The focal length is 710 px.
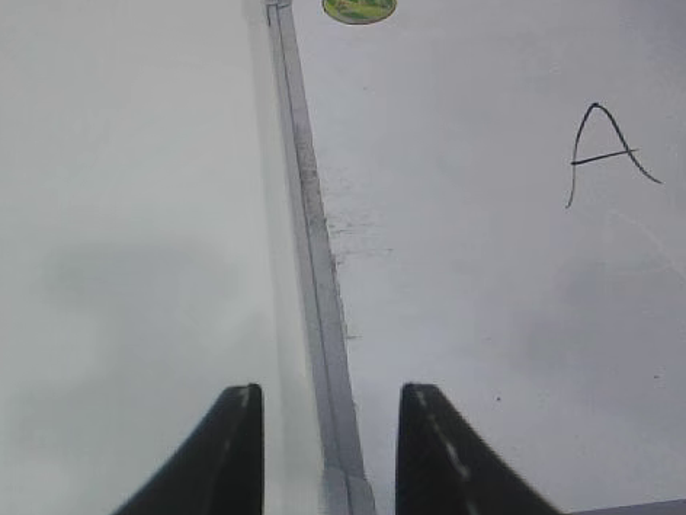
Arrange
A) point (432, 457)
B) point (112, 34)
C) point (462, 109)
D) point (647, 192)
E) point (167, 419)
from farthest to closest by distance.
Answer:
point (112, 34) → point (462, 109) → point (647, 192) → point (167, 419) → point (432, 457)

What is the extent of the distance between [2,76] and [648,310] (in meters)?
0.430

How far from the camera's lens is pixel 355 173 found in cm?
42.7

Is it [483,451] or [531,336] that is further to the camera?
[531,336]

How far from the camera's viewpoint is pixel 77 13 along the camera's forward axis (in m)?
0.528

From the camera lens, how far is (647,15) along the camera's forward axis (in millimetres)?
524

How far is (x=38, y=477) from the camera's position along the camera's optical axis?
31.4 centimetres

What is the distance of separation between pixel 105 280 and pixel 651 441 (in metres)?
0.278

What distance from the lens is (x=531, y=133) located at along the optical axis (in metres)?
0.448

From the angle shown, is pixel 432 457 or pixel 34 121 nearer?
pixel 432 457

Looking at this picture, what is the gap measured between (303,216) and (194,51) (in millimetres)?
175

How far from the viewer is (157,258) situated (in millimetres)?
389

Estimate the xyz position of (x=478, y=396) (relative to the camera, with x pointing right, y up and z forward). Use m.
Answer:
(0.063, -0.065, 0.339)

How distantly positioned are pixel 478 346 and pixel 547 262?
0.221 feet

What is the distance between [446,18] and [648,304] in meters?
0.262

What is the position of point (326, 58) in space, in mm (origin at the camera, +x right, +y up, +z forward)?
(-12, 138, 495)

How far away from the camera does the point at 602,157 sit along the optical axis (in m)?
0.436

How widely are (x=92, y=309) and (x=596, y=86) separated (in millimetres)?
344

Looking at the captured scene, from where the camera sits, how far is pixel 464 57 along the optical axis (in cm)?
49.5

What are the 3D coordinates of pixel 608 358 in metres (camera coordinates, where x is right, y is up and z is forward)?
(0.127, -0.049, 0.352)

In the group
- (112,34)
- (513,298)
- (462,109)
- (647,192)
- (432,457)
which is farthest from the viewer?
(112,34)

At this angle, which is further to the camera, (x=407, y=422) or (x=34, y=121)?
(x=34, y=121)

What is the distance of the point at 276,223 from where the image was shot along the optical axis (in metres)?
0.405
